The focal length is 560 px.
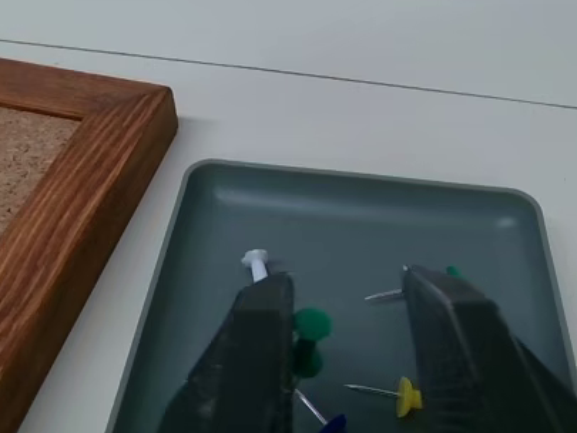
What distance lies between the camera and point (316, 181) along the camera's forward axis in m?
0.174

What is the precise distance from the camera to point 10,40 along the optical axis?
0.213m

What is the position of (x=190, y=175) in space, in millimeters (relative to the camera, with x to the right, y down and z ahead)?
(-29, -12, 162)

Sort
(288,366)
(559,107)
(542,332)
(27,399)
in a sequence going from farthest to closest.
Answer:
(559,107) → (542,332) → (27,399) → (288,366)

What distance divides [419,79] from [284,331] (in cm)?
17.0

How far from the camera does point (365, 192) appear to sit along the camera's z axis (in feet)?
0.573

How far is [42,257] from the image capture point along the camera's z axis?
0.444 ft

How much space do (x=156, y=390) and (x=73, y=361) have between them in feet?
0.069

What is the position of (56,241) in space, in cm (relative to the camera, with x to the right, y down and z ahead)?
(-5.8, 0.6, 13.8)

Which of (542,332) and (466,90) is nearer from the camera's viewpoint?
(542,332)

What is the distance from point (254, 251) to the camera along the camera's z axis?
0.499ft

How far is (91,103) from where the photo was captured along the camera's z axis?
0.175m

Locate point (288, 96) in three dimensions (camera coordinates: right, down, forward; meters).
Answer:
(0.000, -0.045, 0.209)

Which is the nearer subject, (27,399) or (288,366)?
(288,366)

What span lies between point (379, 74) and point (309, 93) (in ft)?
0.102

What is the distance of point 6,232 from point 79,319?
0.029m

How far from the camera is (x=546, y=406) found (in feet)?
0.204

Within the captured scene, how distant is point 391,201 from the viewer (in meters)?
0.174

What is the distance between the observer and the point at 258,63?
22.0 centimetres

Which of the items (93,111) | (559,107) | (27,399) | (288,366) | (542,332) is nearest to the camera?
(288,366)

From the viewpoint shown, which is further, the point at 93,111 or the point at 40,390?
the point at 93,111

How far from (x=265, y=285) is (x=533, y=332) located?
0.091 m
